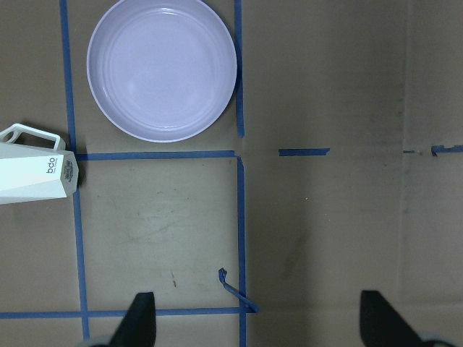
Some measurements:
Q1. Give the two-axis move, ignoring depth, that centers the gripper on the plate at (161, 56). Use centimetres. Leave out the unit. Use signs: + is right and down.
A1. (-11.2, -18.9)

Q2. How far does the camera sit from the plate? Use centimetres. Leave out the unit.
A2. 46.3

